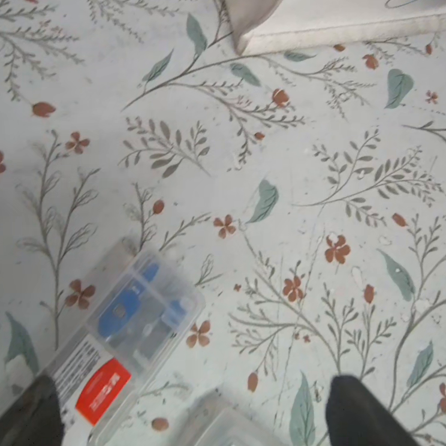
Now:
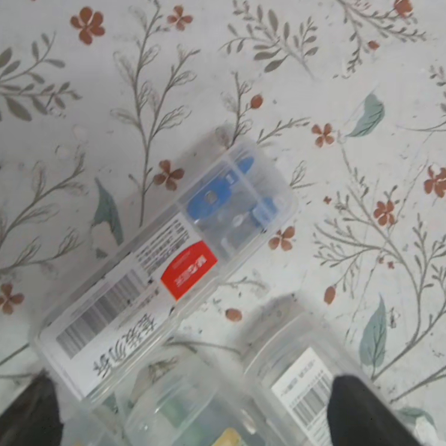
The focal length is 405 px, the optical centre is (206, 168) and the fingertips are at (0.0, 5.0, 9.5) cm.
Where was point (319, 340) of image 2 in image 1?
[242, 434]
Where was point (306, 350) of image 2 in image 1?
out of view
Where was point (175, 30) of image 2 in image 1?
[74, 154]
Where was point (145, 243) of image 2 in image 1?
[56, 373]
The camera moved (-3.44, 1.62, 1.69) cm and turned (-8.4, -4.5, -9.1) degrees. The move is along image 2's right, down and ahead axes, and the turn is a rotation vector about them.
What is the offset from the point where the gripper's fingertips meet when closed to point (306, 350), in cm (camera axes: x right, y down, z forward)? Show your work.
Match in image 1: out of view, so can't triangulate
Depth ≈ 17.5 cm
Right of the camera ≈ 4.4 cm
Down from the camera ≈ 7.4 cm
From the fingertips = (right, down, depth) − fingertips = (4.4, 7.4, 17.5) − (0.0, 5.0, 9.5) = (4.4, 2.4, 8.0) cm
Between the fingers? no
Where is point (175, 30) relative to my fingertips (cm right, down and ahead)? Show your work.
Match in image 1: (74, 154)
Lens distortion: small
Without the rotation = (74, 154) rotated by (8.4, 4.5, 9.1) degrees = (115, 77)
Disparity in x = 115 − 175 = -60 px
Pixels from centre = 115 − 206 = -91 px
Depth = (focal length × move right − pixels from centre × move ahead) / disparity = (405 × (-3.44) − (-91) × 1.69) / (-60) = (-1393.2 − (-153.79)) / (-60) = -1239.41 / (-60) = 20.7 cm
Right of the camera ≈ -1.5 cm
Down from the camera ≈ -6.6 cm
From the fingertips = (right, down, depth) − fingertips = (-1.5, -6.6, 20.7) − (0.0, 5.0, 9.5) = (-1.5, -11.6, 11.2) cm
Between the fingers? no
